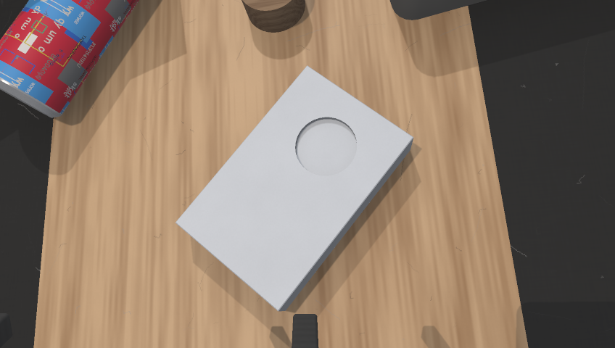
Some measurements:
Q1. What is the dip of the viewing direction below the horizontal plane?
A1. 73 degrees

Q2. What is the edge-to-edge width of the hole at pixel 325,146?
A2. 1.4in

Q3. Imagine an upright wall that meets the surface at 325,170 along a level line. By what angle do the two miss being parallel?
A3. 90 degrees

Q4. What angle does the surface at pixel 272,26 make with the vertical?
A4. 0 degrees

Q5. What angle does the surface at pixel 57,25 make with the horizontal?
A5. 33 degrees

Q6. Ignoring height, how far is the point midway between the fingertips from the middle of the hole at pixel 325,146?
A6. 4.0in

